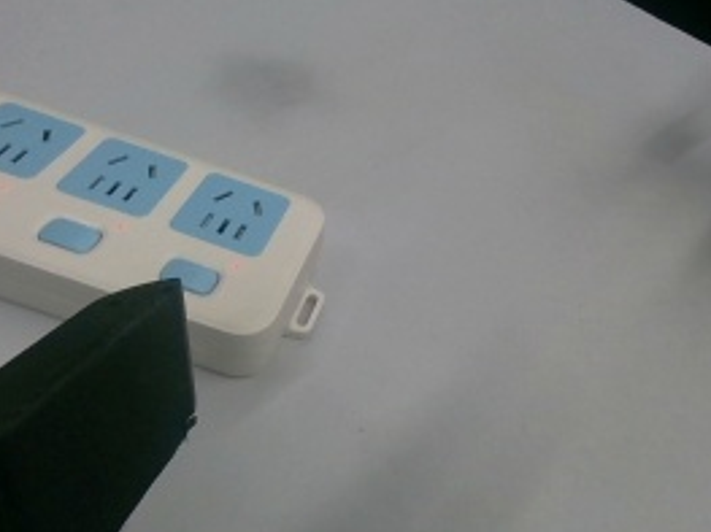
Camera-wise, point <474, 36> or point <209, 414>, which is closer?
point <209, 414>

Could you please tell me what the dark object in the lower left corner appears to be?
It appears to be a finger of the gripper that the camera is mounted on.

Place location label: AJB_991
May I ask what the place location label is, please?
The place location label is AJB_991.

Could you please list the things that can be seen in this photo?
A white power strip with blue sockets and buttons, a pale surface, and dark gripper parts are in view.

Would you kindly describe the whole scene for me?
A white power strip with light blue socket panels and blue buttons lies on a plain, pale grey surface. A dark gripper finger reaches in from the lower left, and another dark shape shows at the top right corner. The rest of the surface looks mostly empty, with some soft, blurry shadows.

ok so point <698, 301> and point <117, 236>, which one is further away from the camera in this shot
point <698, 301>

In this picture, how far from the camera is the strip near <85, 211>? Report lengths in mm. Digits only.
213

